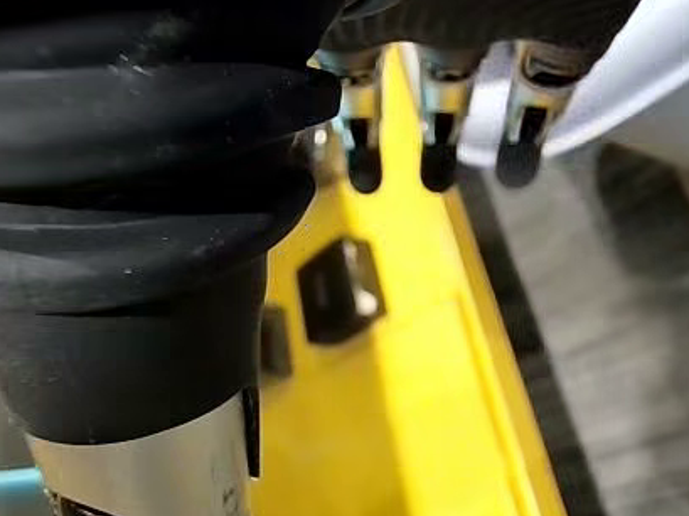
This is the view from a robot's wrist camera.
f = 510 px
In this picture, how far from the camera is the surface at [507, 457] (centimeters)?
54.6 cm

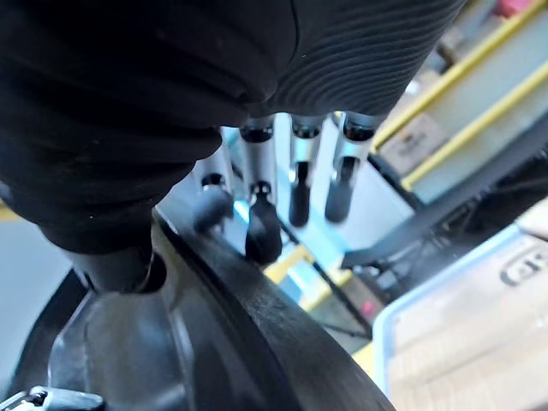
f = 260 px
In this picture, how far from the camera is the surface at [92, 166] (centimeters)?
5.9 cm

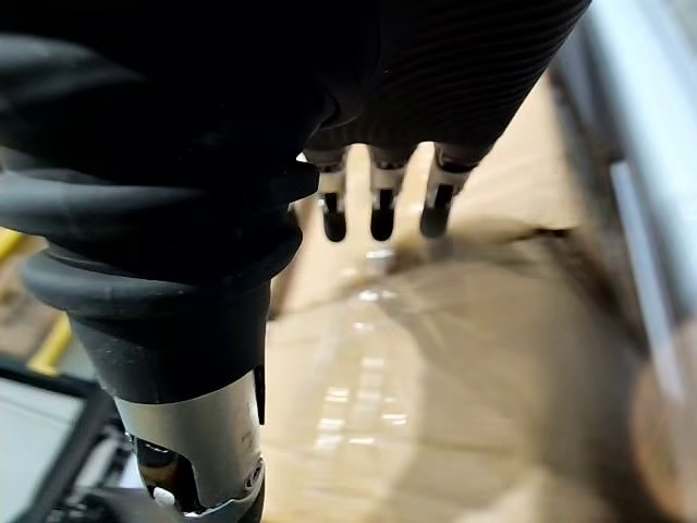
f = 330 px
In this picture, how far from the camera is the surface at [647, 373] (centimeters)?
10.5 cm

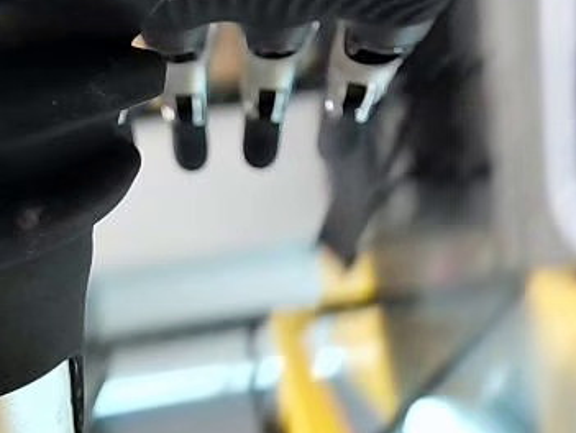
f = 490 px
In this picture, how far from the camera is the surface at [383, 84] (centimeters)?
14.9 cm

